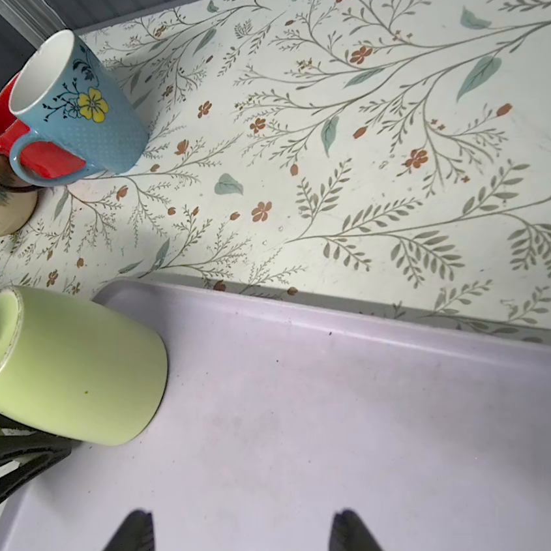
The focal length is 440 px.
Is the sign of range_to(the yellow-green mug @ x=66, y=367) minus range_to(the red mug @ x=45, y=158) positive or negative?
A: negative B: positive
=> A
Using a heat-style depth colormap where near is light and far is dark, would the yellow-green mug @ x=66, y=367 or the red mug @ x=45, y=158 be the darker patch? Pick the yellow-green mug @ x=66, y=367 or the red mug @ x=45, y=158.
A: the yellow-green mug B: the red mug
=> B
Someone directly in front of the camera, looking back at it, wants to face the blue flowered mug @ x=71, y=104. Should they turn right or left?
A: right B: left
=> A
